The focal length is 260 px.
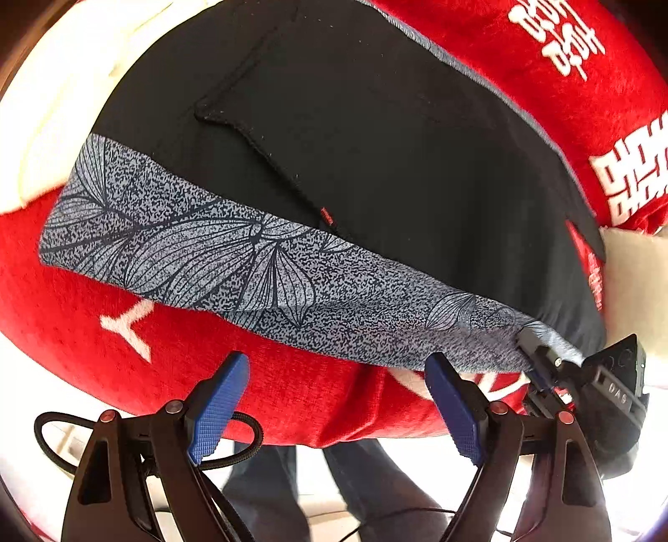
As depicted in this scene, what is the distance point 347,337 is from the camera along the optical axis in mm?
141

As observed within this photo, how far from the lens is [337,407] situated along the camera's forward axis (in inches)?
6.26

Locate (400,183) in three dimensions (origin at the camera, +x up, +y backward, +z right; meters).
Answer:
(0.061, -0.147, 0.040)

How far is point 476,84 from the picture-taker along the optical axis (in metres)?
0.21

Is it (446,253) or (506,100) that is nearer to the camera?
(446,253)

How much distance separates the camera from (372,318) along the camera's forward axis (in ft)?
0.46

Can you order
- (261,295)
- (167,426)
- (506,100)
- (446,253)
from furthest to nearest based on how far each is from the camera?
(506,100), (446,253), (261,295), (167,426)

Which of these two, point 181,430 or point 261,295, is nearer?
point 181,430

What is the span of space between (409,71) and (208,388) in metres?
0.25

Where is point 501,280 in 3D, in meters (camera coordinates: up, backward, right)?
(0.002, -0.174, 0.133)

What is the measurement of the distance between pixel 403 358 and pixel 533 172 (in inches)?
10.23

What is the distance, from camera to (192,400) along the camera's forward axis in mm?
68

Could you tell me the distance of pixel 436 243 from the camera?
0.16 m

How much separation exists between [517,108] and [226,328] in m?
0.45

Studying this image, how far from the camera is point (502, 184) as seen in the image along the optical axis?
0.18 metres

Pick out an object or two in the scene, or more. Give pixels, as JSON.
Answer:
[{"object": "grey leaf-patterned band", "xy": [208, 259]}, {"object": "beige cushion", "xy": [634, 284]}, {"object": "white cloth", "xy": [62, 104]}, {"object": "red blanket", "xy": [104, 292]}]

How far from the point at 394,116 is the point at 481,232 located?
0.11 metres

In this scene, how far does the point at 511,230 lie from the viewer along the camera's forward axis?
178mm
